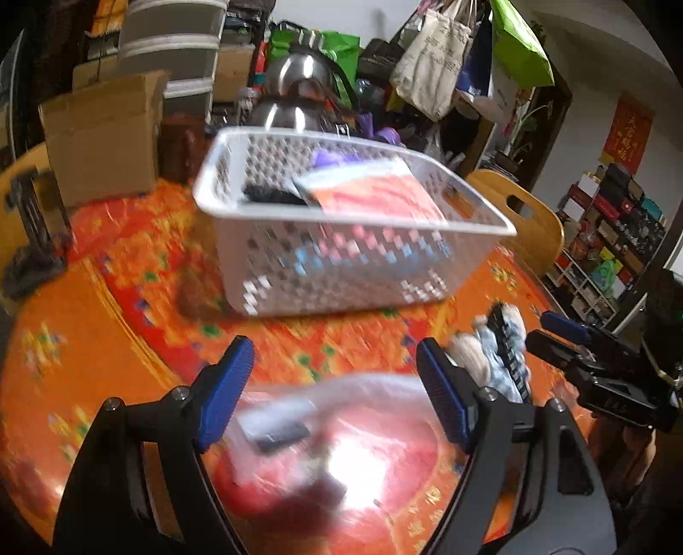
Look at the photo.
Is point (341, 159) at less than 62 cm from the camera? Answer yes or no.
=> Yes
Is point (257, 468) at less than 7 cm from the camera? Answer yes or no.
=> No
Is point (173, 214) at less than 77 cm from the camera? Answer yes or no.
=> Yes
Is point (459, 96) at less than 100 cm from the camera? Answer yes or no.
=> Yes
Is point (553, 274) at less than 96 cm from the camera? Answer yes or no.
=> No
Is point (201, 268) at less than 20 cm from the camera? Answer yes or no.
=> No
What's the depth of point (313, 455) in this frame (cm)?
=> 15.2
